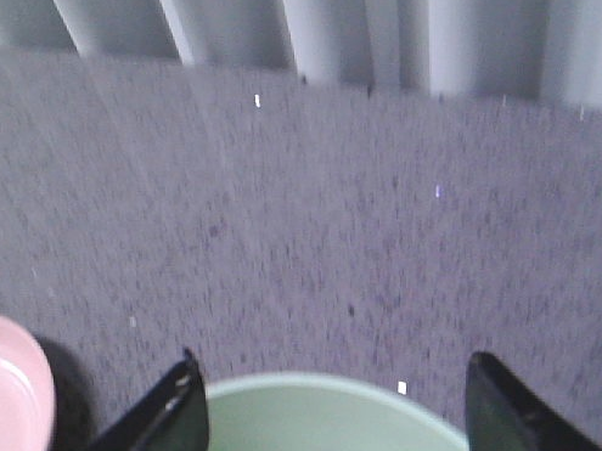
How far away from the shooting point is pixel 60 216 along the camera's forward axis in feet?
1.571

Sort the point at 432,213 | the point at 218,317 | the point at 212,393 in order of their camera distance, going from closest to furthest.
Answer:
the point at 212,393, the point at 218,317, the point at 432,213

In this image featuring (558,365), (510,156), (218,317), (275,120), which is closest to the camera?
(558,365)

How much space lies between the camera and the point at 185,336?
36.7 centimetres

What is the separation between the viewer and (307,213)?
42.7cm

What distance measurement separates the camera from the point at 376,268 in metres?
0.377

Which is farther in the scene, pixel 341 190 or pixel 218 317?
pixel 341 190

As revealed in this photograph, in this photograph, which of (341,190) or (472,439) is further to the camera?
(341,190)

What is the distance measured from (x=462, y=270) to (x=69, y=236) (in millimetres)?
290

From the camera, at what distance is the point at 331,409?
219 mm

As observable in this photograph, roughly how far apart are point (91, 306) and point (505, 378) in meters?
0.349

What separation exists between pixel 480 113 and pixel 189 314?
27.6 cm

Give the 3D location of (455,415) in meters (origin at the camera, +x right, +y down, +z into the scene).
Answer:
(0.078, 0.096, 0.298)

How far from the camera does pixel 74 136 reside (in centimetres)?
56.3

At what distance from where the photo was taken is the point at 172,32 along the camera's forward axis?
0.599m

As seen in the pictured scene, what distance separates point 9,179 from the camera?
1.742ft

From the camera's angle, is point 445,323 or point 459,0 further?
point 459,0

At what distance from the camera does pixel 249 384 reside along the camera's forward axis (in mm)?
222

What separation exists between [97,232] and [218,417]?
0.878 ft

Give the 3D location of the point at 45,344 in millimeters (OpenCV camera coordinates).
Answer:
(-160, 75, 383)

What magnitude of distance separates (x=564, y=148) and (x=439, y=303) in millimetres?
166

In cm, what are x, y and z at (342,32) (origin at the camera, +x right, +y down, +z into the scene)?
(3.6, -16.8, 52.1)
